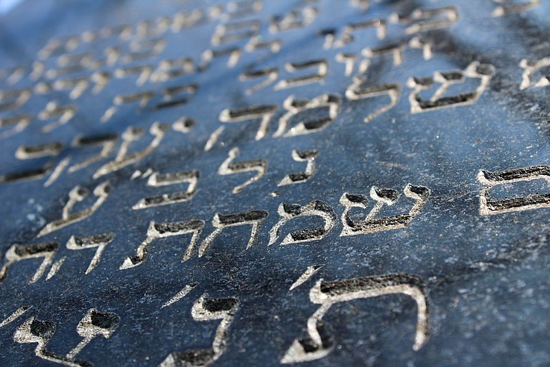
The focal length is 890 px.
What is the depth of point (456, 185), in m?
0.227
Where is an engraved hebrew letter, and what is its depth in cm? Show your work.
Pixel: (350, 293)
Opposite edges: (280, 361), (425, 285)
Size in pixels = √((425 − 280)² + (361 − 285)²) = 164 px
Real size ≈ 3.7 cm
Depth = focal length × real size ÷ size in pixels = 890 × 3.7 ÷ 164 = 20.1 cm
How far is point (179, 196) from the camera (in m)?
0.260
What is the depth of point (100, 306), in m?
0.223
